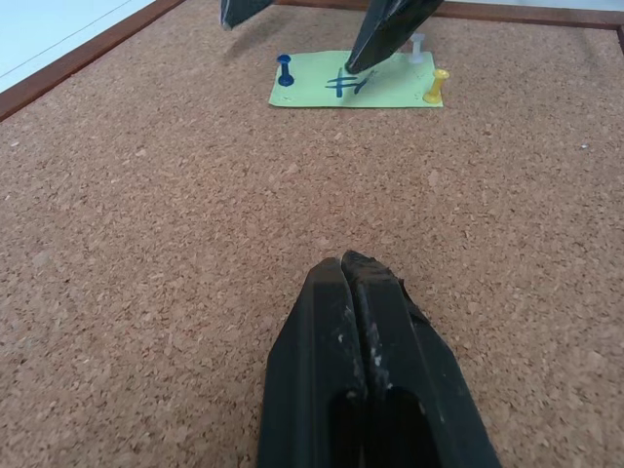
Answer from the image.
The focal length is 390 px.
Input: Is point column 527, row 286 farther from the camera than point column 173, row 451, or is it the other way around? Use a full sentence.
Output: Measured from the camera, the farther of point column 527, row 286 and point column 173, row 451 is point column 527, row 286.
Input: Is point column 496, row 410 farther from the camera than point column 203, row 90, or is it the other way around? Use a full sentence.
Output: Measured from the camera, the farther of point column 496, row 410 and point column 203, row 90 is point column 203, row 90.
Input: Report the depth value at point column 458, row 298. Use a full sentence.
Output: Point column 458, row 298 has a depth from the camera of 10 centimeters.
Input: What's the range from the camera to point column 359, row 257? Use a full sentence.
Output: The distance between the lens and point column 359, row 257 is 10 centimeters.
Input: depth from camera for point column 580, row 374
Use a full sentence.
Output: Measured from the camera, point column 580, row 374 is 9 centimeters away.
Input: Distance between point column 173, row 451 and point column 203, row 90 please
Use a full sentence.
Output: distance from point column 173, row 451 to point column 203, row 90 is roughly 15 centimeters
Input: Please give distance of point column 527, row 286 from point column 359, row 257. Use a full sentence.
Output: The segment joining point column 527, row 286 and point column 359, row 257 has a length of 5 centimeters.
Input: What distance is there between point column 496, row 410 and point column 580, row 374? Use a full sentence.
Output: Measured in 3D, the distance from point column 496, row 410 to point column 580, row 374 is 2 centimeters.
